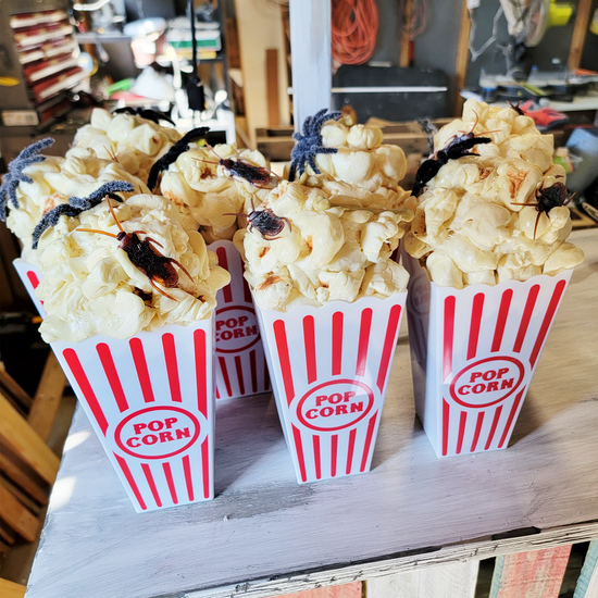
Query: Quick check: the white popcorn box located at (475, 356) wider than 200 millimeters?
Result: No
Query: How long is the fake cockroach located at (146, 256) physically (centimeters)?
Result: 6.3 centimeters or so.
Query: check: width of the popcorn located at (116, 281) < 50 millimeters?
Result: No
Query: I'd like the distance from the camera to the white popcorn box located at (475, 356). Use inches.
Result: Approximately 20.6 inches.
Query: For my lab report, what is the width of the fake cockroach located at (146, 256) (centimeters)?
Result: About 1.9 centimeters across.
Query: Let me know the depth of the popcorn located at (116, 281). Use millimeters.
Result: Somewhere near 439 millimeters.
